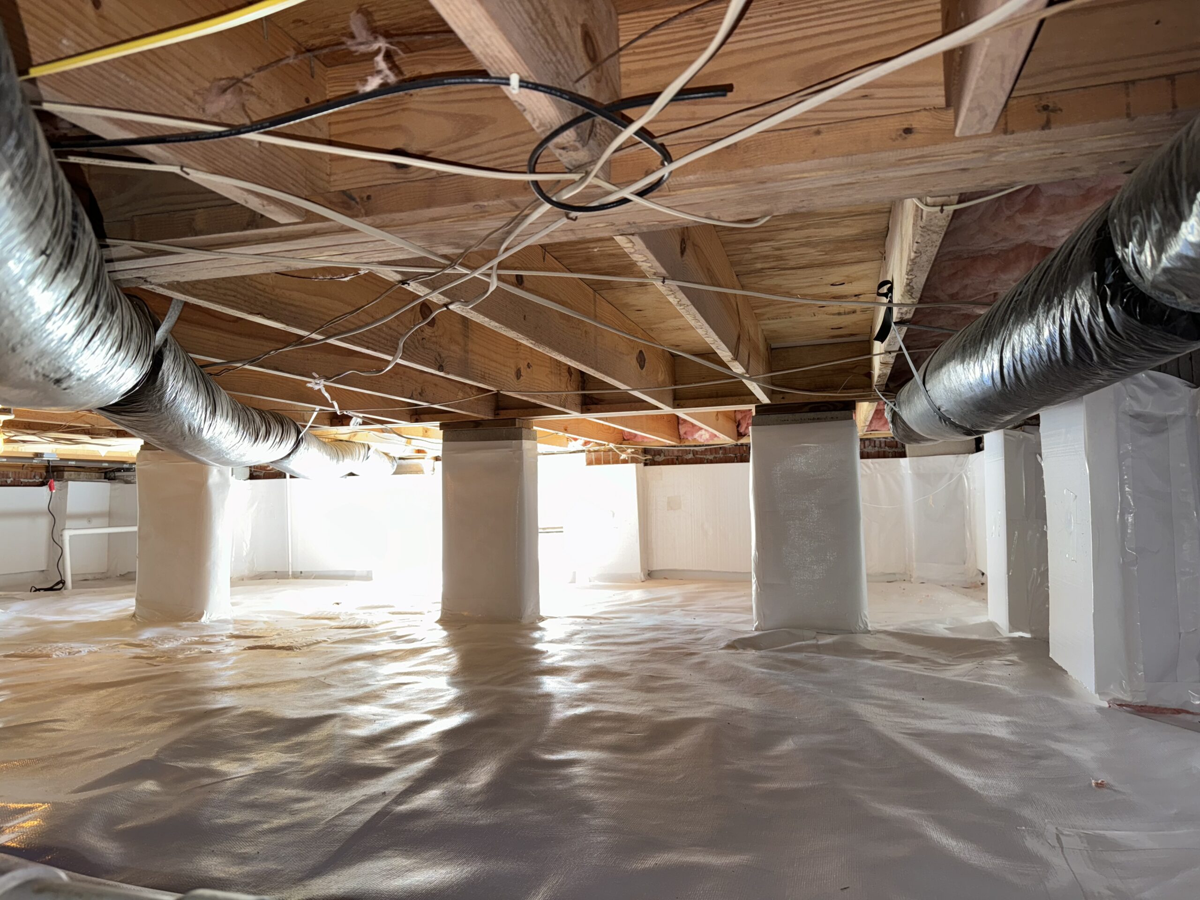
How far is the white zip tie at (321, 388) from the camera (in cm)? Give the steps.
Edge pixels: (307, 382), (341, 413)
Actual span ≈ 15.7 cm
Span in pixels = √((341 - 307)² + (413 - 382)²) = 46 px
Focal length ≈ 750 px
Distance from the camera = focal length × actual span / span in pixels = 750 × 15.7 / 46 = 256.0 cm
